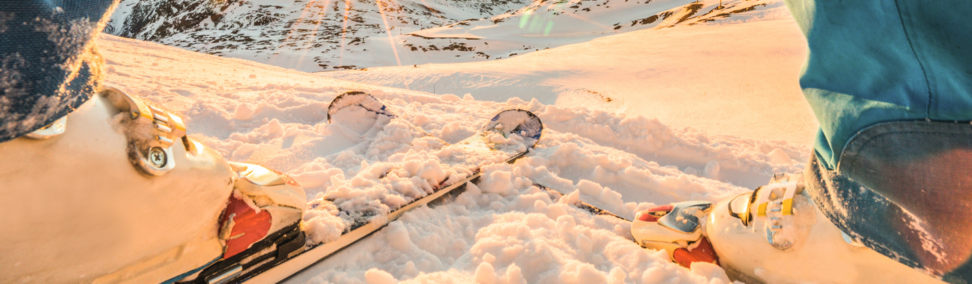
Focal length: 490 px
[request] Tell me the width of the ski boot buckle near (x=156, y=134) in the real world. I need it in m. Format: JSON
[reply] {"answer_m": 0.042}
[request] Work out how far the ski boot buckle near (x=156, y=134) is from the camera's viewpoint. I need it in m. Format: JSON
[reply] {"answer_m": 0.355}
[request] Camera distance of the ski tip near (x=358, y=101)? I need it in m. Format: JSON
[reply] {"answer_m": 0.992}
